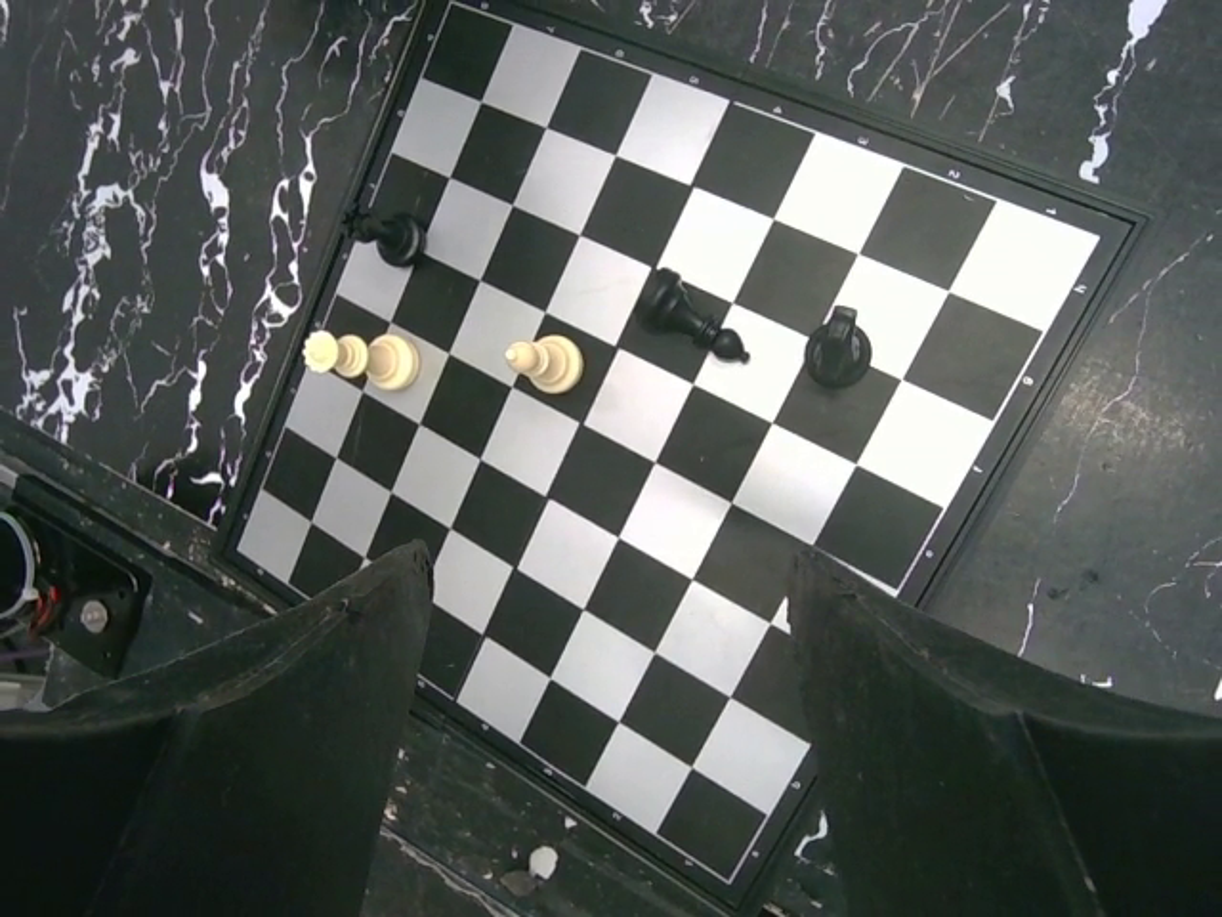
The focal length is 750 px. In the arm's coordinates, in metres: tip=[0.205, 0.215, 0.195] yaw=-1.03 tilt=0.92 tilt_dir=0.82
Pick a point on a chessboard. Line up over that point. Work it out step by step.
Chessboard: at (613, 526)
Spot straight below the gripper: (744, 517)
Error right in the image ≈ -0.054 m
Error up in the image ≈ -0.005 m
Image right, in the arm's axes = (cos(yaw), sin(yaw)) = (cos(-1.03), sin(-1.03)) = (0.515, -0.857)
Image up, in the arm's axes = (-sin(yaw), cos(yaw)) = (0.857, 0.515)
Move = error right × image right + error up × image up = -0.054 × (0.515, -0.857) + (-0.005) × (0.857, 0.515) = (-0.032, 0.044) m
New position = tip + move = (0.205, 0.215) + (-0.032, 0.044) = (0.173, 0.259) m
Distance to move = √((-0.032)² + 0.044²) = 0.054 m
Lined up already (within 0.02 m)? 0.054 ≥ 0.02, so no
